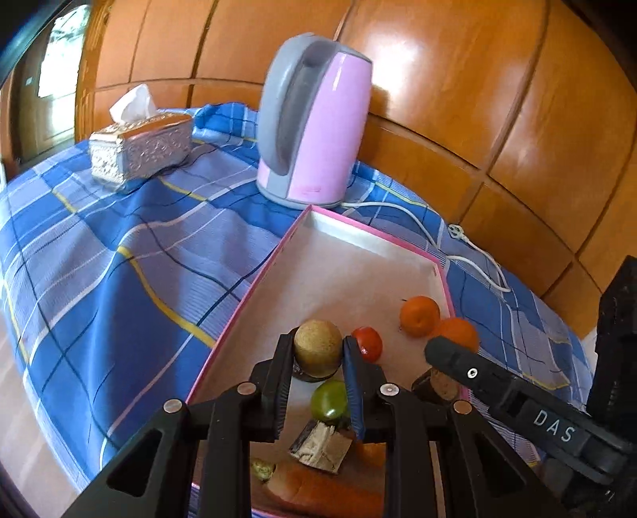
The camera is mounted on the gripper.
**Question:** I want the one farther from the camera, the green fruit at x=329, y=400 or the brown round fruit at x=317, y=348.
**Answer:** the green fruit

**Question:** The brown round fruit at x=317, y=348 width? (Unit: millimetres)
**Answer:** 22 millimetres

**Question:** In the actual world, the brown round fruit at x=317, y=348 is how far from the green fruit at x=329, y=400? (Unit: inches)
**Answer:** 1.8 inches

